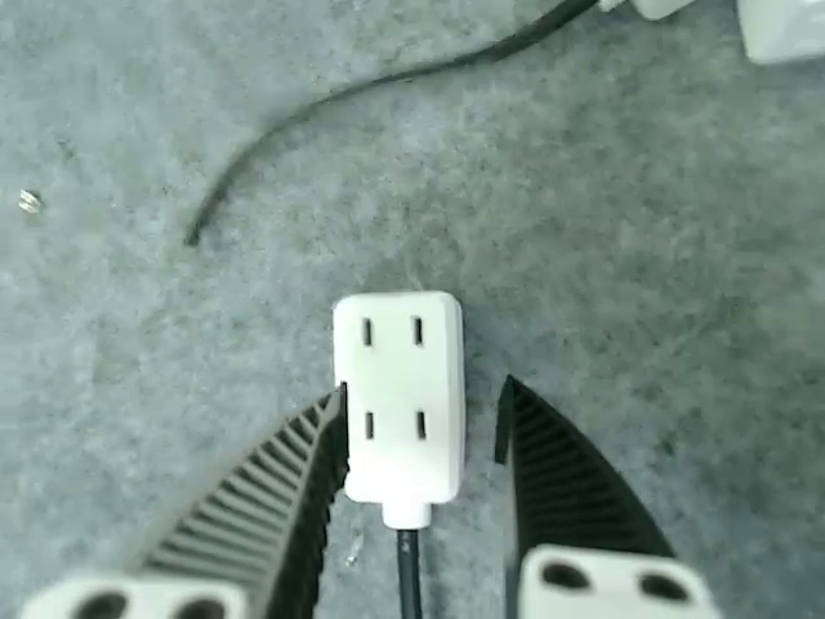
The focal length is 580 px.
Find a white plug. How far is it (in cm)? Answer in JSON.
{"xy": [400, 341], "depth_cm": 13.5}
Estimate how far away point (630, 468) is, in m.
0.145
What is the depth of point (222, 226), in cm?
16.9
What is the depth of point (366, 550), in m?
0.159
